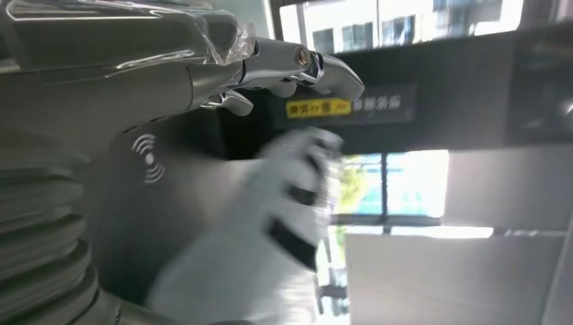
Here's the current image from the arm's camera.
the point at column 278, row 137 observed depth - 38.7 cm
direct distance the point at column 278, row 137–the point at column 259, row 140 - 3.0 cm
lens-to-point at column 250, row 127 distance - 39.5 cm
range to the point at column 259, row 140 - 39.9 cm
